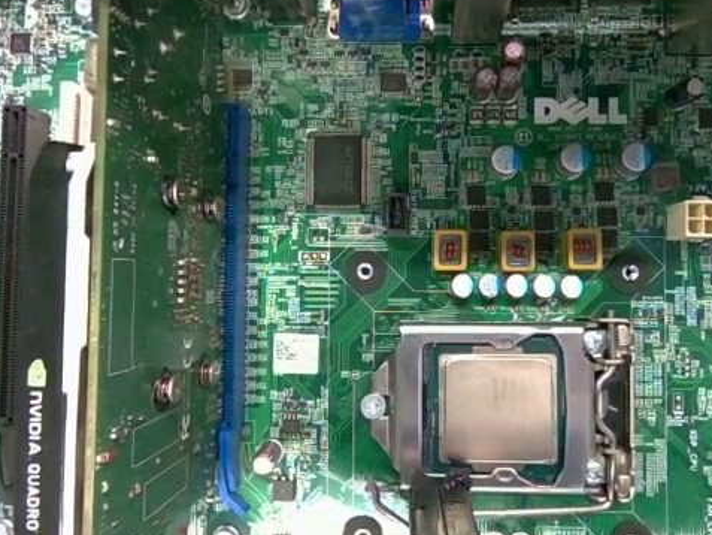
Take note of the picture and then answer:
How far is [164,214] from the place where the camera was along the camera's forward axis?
12.7cm

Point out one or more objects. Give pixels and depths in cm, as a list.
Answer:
- dark expansion card (35, 341): 10.5 cm
- cpu (502, 407): 15.9 cm
- green motherboard (370, 209): 17.1 cm

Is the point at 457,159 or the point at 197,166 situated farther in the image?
the point at 457,159

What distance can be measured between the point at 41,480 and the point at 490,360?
10.7cm

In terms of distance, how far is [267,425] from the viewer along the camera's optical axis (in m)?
0.172

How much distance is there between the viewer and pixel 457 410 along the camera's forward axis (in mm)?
161

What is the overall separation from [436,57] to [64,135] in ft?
0.350

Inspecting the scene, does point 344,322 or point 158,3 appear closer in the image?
point 158,3

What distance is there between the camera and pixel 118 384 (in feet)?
0.357

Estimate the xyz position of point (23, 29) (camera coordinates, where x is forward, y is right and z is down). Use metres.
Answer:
(0.186, -0.101, -0.073)

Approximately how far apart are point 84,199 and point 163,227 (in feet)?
0.072

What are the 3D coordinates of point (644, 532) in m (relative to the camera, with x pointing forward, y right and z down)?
(0.159, 0.080, 0.074)

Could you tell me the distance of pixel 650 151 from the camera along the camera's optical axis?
16.1cm

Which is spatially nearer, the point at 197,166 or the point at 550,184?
the point at 197,166

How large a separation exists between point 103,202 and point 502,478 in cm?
12.2

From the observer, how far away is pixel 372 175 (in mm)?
171

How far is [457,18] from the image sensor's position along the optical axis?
15.4 cm

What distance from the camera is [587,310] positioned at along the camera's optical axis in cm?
16.3
